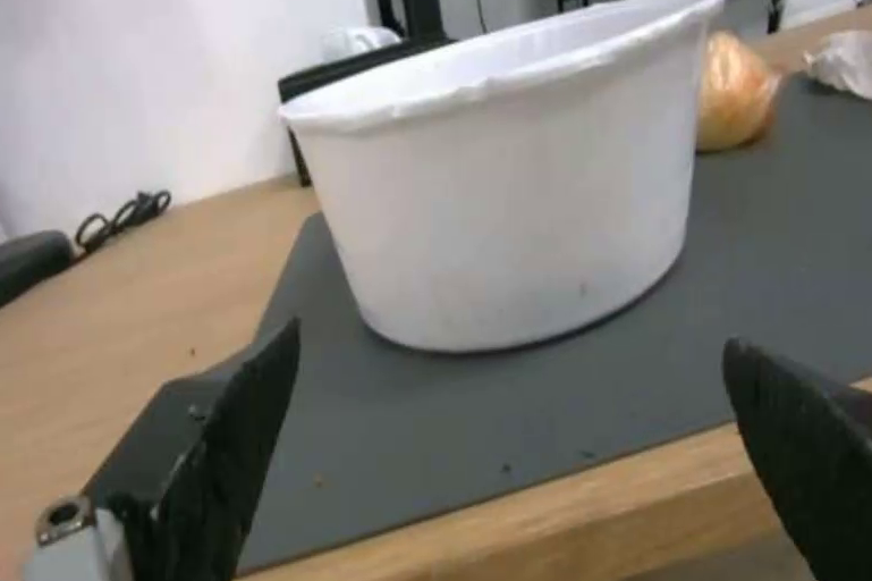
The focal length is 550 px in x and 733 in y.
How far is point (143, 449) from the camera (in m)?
0.084
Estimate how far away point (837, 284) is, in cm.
22.9
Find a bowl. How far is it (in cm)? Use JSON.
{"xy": [513, 184], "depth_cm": 20.8}
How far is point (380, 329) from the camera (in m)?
0.279
